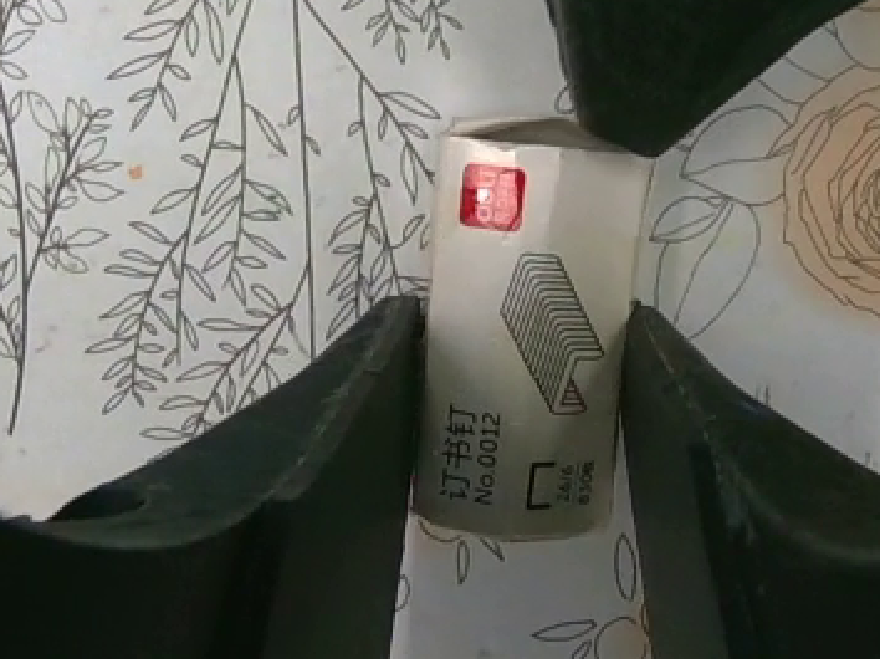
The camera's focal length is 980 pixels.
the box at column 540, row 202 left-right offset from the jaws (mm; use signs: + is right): +3
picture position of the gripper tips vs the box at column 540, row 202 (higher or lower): lower
